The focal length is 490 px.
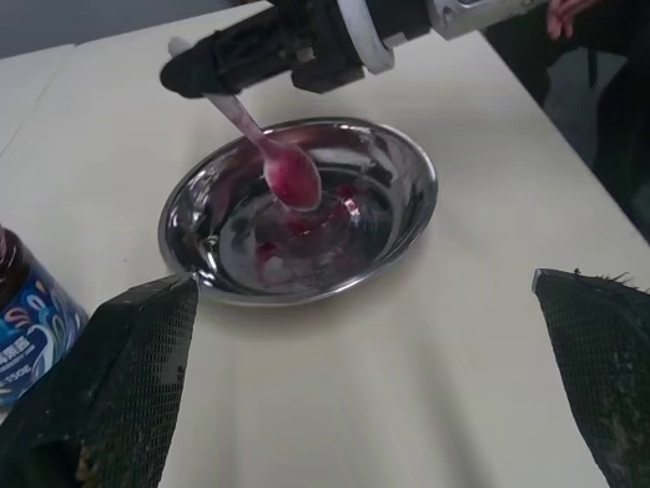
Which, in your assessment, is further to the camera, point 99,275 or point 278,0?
point 99,275

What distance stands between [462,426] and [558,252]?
0.10m

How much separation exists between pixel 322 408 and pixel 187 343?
10.0 cm

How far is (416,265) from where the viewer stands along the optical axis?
0.740ft

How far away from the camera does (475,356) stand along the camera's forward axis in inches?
7.40

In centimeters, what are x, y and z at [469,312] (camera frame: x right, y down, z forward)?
(6.0, 2.9, 20.2)

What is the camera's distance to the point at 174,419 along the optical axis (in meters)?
0.09

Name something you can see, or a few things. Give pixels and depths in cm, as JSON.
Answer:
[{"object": "spoon", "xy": [287, 174], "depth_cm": 24.3}, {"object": "round steel plate", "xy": [416, 179], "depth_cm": 23.6}]

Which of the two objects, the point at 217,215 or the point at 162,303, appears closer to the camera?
the point at 162,303

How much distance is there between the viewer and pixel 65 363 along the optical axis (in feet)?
0.21

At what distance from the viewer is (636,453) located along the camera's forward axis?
0.07 m

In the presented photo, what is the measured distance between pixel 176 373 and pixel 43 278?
0.14 metres

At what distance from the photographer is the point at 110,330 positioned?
71 millimetres

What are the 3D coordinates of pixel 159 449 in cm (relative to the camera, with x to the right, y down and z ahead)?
(-2.6, 3.3, 7.8)

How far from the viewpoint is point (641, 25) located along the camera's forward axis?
0.78 meters

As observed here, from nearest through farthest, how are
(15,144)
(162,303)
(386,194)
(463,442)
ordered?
1. (162,303)
2. (463,442)
3. (386,194)
4. (15,144)

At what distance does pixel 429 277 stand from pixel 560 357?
0.13m

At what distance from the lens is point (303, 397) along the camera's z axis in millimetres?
188
